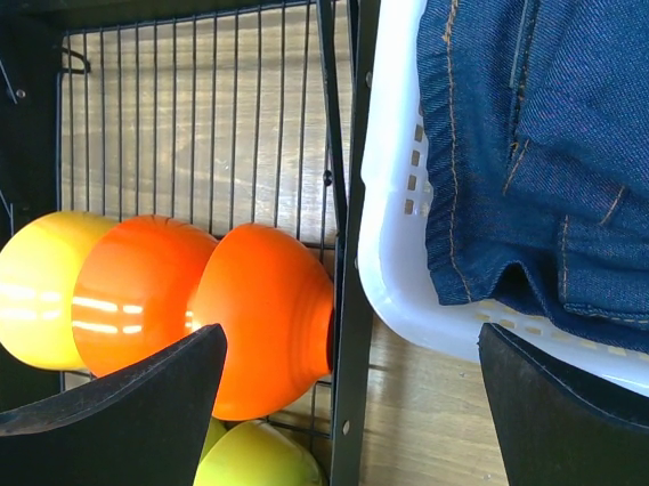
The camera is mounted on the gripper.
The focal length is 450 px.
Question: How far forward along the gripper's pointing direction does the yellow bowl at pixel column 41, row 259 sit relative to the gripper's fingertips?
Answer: 9.9 centimetres or so.

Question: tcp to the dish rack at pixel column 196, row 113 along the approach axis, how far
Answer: 22.7 centimetres ahead.

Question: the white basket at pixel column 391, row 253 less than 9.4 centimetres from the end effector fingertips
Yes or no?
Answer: yes

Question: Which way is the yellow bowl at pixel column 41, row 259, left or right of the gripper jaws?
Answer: I'd say left.

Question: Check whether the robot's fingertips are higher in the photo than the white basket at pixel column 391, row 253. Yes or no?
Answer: No.

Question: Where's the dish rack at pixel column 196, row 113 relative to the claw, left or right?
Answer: Pretty sure it's left.

